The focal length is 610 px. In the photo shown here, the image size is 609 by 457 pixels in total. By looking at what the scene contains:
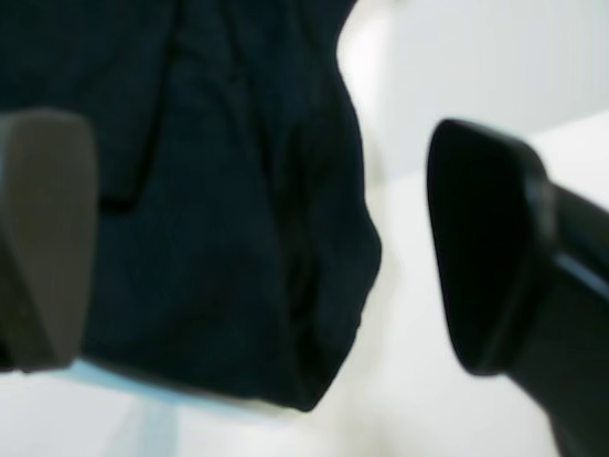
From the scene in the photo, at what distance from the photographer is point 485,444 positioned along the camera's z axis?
24.0 centimetres

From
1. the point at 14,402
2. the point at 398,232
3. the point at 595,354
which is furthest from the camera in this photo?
the point at 398,232

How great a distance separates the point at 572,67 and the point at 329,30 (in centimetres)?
11.6

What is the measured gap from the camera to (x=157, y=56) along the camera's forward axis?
0.215 meters

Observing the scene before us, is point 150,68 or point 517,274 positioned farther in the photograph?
point 150,68

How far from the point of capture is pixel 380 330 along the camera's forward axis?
0.232 metres

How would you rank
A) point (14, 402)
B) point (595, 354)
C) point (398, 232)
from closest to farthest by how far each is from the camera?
point (595, 354)
point (14, 402)
point (398, 232)

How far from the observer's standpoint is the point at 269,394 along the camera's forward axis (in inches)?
8.12

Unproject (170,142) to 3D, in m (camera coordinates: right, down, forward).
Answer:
(-0.048, -0.030, 0.211)

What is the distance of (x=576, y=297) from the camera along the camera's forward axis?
2.92 inches

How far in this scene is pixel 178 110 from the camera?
0.214 metres

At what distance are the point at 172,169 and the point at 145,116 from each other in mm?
22

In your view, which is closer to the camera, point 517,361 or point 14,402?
point 517,361

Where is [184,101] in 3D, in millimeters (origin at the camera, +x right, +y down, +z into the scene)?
(-44, -46, 214)

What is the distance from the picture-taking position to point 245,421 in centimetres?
21.2

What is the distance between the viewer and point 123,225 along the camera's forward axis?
0.202 metres

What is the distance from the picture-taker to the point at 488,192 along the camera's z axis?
0.088m

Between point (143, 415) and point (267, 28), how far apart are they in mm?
146

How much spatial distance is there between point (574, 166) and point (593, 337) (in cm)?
21.7

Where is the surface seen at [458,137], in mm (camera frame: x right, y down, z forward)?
(23, -14, 95)

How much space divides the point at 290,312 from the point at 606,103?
0.178 meters

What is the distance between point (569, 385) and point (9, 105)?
19.0cm

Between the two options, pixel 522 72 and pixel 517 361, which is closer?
pixel 517 361
